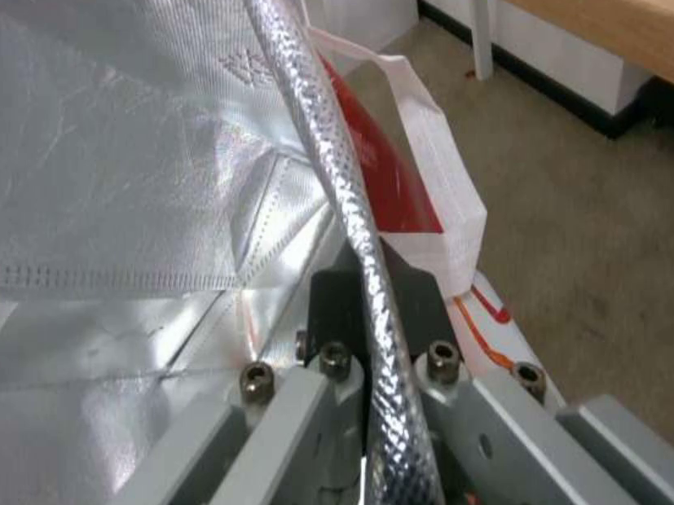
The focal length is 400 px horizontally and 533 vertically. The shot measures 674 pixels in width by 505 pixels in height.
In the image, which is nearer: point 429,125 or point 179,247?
point 429,125

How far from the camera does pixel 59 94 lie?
0.198 meters

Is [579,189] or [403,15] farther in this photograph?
[403,15]

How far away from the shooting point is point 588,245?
904 mm

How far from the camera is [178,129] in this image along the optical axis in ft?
0.769

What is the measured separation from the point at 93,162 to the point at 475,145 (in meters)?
1.121

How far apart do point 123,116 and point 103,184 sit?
0.031 metres

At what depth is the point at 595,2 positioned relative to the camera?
0.529ft

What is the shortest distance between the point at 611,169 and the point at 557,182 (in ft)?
0.403

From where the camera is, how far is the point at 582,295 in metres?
0.851

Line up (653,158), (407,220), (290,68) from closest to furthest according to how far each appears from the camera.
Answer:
(290,68) < (407,220) < (653,158)

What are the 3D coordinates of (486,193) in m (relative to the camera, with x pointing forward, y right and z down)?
(1.071, 0.405, -0.119)

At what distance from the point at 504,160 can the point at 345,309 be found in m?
1.123

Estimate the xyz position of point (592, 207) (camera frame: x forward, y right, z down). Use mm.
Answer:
(945, 612, -81)

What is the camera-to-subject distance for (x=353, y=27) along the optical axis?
1.516 meters

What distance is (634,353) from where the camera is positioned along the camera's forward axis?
761 millimetres

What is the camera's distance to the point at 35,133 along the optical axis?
19.4 centimetres

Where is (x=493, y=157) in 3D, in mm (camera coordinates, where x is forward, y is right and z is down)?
(1129, 446, -203)

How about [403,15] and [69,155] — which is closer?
[69,155]

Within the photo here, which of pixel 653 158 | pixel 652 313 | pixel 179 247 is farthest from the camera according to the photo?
pixel 653 158

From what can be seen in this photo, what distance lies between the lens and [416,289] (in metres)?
0.116

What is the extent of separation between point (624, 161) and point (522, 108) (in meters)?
0.300
